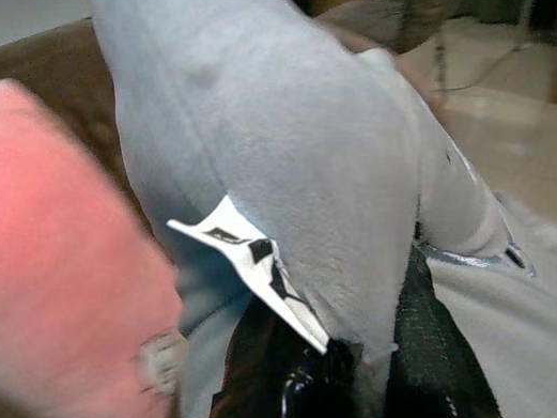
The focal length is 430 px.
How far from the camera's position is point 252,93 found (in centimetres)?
8.1

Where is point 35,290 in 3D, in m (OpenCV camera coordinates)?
(-0.211, 0.071, 0.393)

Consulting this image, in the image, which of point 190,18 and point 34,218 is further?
point 34,218

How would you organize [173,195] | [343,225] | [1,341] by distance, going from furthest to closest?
[1,341] → [173,195] → [343,225]

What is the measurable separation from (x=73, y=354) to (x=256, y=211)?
408 millimetres

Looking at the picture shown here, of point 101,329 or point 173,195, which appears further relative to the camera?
point 101,329

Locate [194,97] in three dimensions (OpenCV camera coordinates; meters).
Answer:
(-0.018, -0.023, 0.091)

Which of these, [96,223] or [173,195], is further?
[96,223]

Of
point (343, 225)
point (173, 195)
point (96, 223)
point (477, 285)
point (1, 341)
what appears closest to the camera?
point (343, 225)

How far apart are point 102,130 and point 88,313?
0.988 ft

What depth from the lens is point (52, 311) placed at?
1.312ft

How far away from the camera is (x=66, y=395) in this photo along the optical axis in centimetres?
40.6

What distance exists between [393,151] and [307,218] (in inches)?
0.84

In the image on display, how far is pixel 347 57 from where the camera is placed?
0.090 meters

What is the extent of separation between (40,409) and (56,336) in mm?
63

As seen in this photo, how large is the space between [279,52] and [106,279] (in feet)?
1.367

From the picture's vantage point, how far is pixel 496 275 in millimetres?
125

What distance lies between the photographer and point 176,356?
1.692ft

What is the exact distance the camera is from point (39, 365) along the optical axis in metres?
0.391

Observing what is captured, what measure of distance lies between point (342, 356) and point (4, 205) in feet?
1.384

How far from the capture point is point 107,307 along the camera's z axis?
0.445 m

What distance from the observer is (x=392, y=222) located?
2.65 inches

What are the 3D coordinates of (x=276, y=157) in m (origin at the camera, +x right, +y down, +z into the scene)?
(0.000, -0.008, 0.071)
